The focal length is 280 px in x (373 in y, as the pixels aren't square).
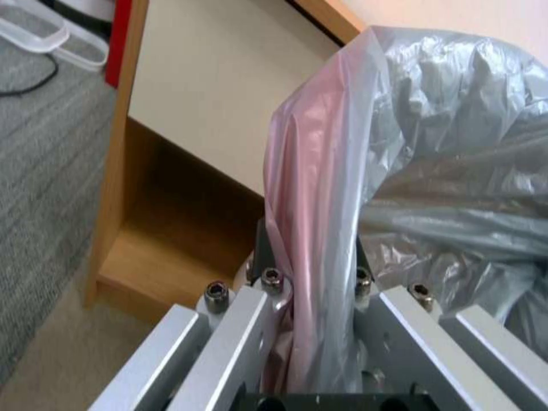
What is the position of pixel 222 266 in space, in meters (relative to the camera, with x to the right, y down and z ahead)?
(-0.095, 0.084, 0.521)

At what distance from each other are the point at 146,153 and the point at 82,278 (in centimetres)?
18.7

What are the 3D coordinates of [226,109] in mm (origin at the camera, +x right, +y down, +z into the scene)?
(-46, -71, 273)

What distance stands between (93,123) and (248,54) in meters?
0.57

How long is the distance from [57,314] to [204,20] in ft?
1.29

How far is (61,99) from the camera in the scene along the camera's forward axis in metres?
0.64

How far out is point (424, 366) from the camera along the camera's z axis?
0.07m

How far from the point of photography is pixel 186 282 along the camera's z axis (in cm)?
46.3

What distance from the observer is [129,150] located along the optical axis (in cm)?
33.5

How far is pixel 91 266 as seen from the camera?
1.281 feet

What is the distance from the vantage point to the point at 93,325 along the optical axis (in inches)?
16.64

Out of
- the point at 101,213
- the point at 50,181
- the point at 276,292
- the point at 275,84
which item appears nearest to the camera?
the point at 276,292

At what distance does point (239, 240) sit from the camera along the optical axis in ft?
1.92

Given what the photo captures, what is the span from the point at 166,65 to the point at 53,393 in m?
0.35

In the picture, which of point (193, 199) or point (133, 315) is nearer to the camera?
point (133, 315)

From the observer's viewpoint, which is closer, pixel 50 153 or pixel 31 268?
pixel 31 268

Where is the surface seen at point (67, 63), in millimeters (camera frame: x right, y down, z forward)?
(-540, -280, 720)

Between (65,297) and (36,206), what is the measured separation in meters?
0.15

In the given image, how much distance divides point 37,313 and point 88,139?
32.5cm

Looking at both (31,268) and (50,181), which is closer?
(31,268)

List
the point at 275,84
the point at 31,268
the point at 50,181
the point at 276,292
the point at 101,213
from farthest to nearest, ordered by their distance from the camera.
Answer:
the point at 50,181, the point at 31,268, the point at 101,213, the point at 275,84, the point at 276,292

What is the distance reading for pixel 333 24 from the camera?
22.6 centimetres

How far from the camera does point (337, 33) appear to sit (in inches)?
9.03
